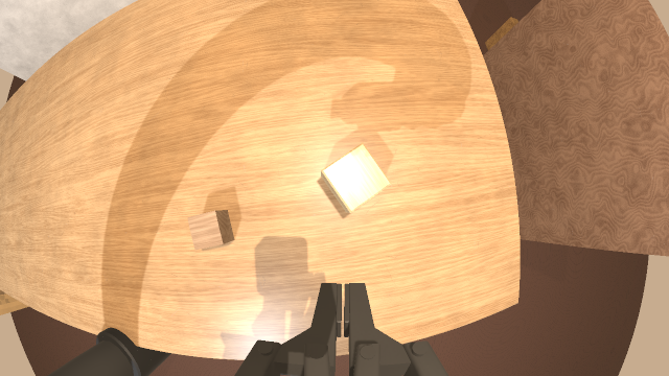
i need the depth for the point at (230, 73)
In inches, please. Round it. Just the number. 9
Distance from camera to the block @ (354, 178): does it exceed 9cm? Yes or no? yes
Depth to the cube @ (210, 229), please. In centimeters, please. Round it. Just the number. 19
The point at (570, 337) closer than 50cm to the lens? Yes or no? no
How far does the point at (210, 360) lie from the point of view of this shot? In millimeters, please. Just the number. 1037
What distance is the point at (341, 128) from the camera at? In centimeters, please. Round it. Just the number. 24
